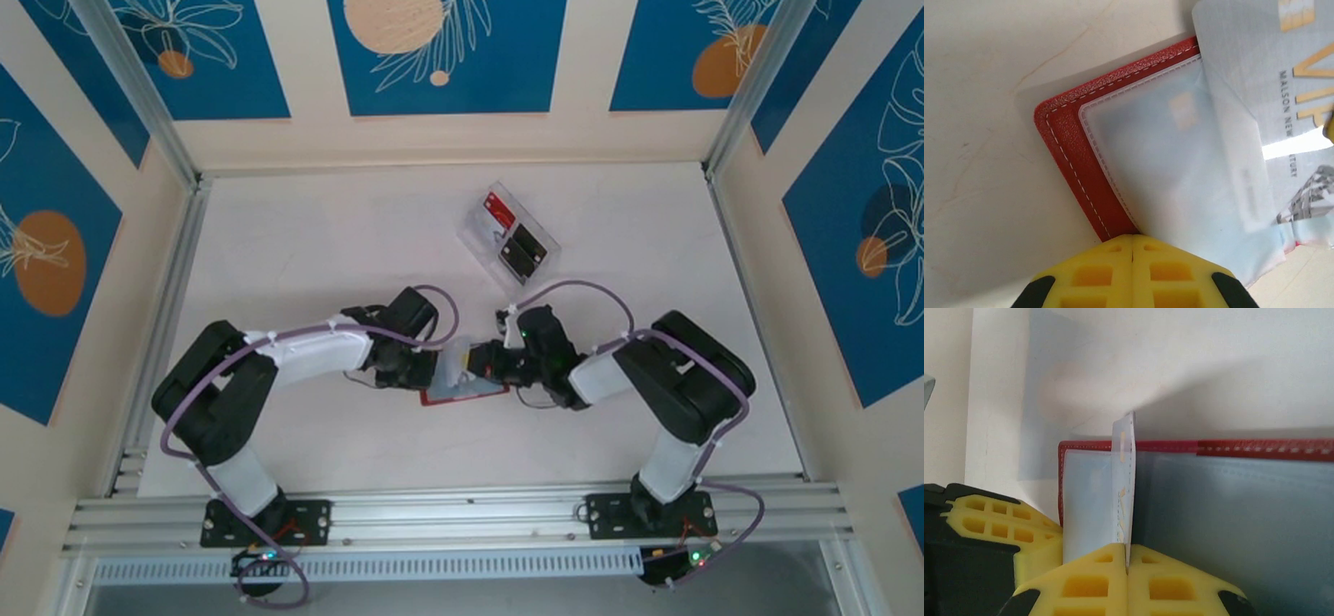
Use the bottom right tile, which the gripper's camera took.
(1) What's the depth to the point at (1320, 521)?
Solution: 6.5 cm.
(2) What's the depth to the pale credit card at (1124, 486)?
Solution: 10.3 cm.
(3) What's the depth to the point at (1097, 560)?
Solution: 7.9 cm.
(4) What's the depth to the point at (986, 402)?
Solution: 39.7 cm.
